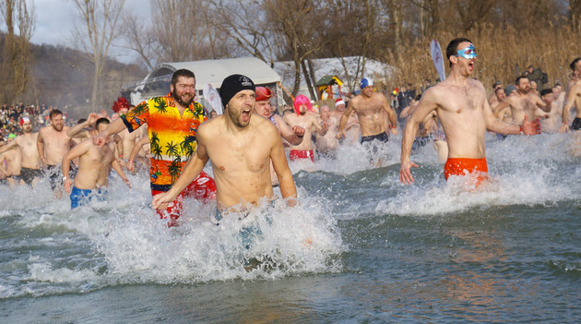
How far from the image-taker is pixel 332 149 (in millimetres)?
13462

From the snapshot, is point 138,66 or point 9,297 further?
point 138,66

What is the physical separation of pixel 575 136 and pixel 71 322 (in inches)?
344

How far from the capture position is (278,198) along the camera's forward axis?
197 inches

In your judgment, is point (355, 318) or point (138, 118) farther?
point (138, 118)

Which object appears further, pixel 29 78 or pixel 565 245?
pixel 29 78

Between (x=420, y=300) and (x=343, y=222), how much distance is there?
311cm

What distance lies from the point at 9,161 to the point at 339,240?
10925 mm

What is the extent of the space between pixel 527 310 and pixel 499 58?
18078 mm

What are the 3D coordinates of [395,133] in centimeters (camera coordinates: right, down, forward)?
(174, -47, 1205)

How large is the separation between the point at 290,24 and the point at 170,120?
2823 centimetres

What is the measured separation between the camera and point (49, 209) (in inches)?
405

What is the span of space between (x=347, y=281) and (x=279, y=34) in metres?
33.0

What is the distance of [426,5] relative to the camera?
30.4 m

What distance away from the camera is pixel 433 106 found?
6.38 meters

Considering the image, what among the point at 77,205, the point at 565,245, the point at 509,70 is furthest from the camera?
the point at 509,70

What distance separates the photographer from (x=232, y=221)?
16.3 ft

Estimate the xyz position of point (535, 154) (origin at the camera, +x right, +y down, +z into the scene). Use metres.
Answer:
(4.07, -0.12, 12.03)

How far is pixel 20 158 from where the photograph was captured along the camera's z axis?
1398 cm

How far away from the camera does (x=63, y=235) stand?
27.4ft

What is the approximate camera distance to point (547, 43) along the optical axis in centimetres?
1982

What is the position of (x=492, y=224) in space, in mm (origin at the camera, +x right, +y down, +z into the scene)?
(1676, 519, 6011)

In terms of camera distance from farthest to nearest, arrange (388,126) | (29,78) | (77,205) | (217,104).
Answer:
1. (29,78)
2. (217,104)
3. (388,126)
4. (77,205)
